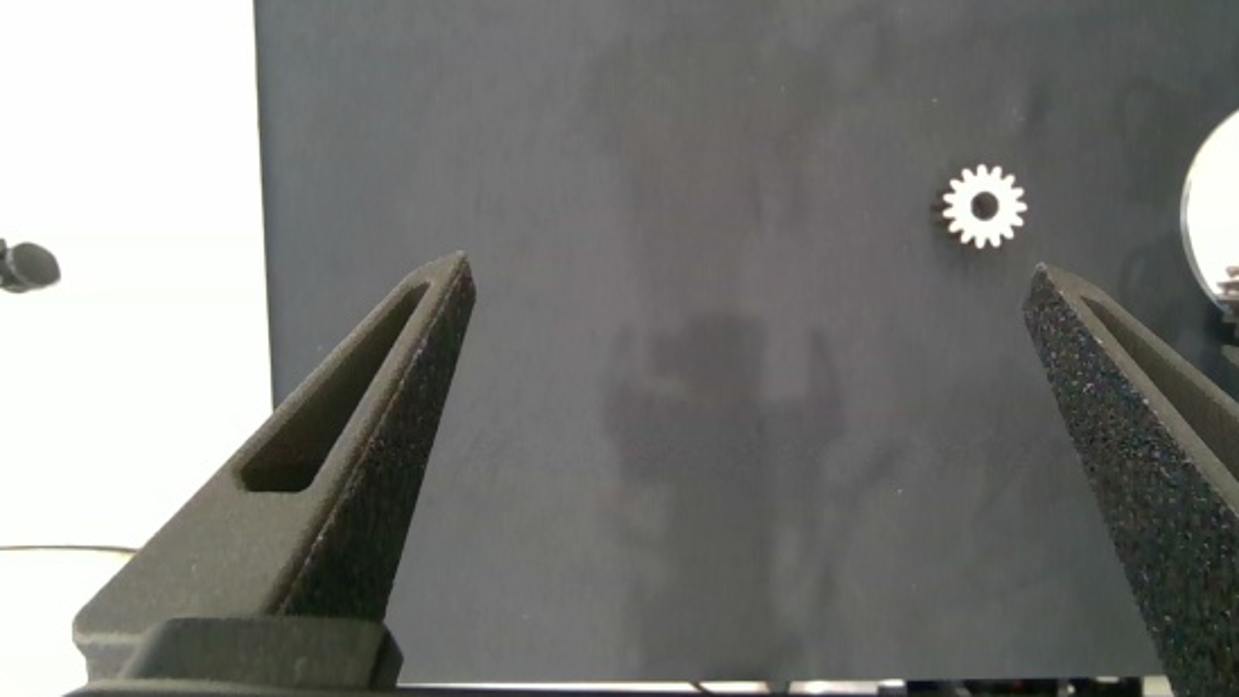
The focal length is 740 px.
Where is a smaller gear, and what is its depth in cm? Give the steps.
Position in the image: (987, 206)
Edges: (946, 206), (1025, 206)
Apparent size = 1025 - 946 = 79 px
Real size ~ 4.1 cm
Distance from the camera = focal length * real size / apparent size = 740 * 4.1 / 79 = 38.4 cm
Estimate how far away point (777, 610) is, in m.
0.412
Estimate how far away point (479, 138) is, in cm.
41.7
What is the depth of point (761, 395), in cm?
41.1
